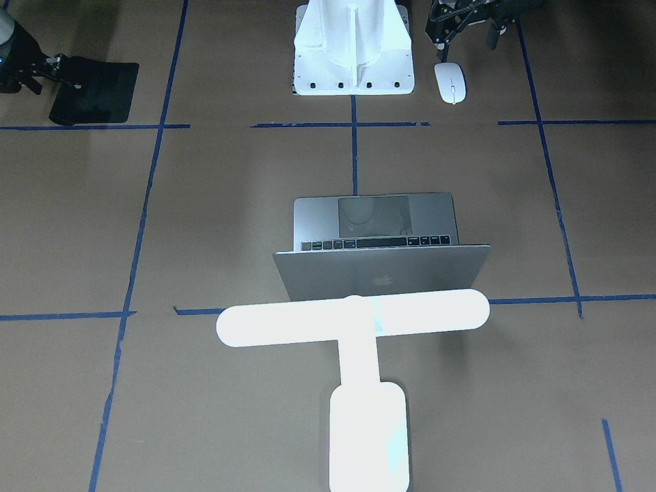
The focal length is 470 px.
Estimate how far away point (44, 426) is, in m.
0.736
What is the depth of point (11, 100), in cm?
97.5
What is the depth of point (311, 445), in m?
0.739
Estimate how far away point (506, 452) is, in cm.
75.0
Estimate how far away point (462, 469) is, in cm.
73.5
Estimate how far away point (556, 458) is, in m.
0.749
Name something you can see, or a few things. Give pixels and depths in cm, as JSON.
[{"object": "black mouse pad", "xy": [91, 91], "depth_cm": 100.2}, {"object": "grey laptop", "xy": [352, 244], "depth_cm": 87.2}, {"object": "white computer mouse", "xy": [450, 78], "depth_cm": 102.7}, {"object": "blue tape line", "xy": [354, 154], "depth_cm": 96.5}, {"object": "white desk lamp", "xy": [369, 439], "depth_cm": 42.7}]
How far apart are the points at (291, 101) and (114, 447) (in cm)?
72.0
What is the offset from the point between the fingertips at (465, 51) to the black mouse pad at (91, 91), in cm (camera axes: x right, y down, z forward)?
-75.8, -1.3, 23.0
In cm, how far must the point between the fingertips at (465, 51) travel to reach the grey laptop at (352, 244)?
38.3
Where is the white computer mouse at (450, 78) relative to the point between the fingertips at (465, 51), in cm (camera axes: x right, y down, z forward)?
0.9, -4.9, 25.6
